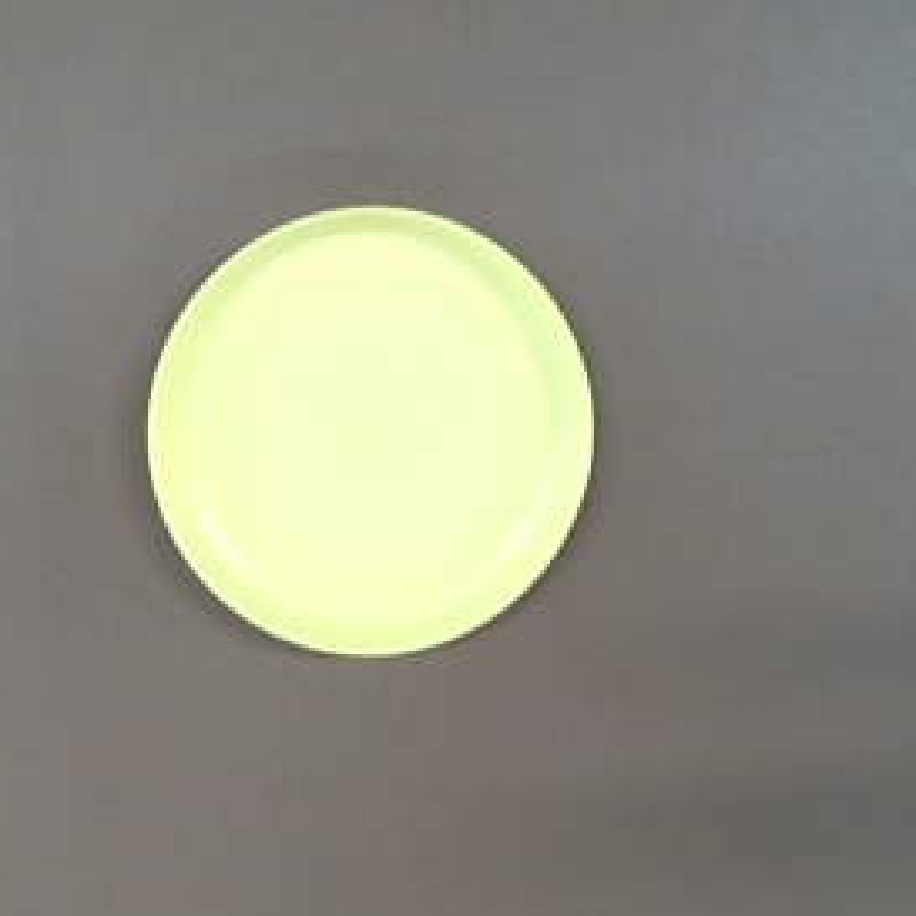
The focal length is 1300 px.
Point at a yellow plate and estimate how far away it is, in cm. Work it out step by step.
Position in the image: (367, 404)
Endpoints: (149, 431), (592, 431)
Size in the image = 592 - 149 = 443 px
True size: about 18.4 cm
Depth = focal length * true size / size in the image = 1300 * 18.4 / 443 = 54.0 cm
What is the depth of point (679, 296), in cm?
54.0
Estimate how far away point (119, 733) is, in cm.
57.9
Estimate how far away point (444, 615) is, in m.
0.556
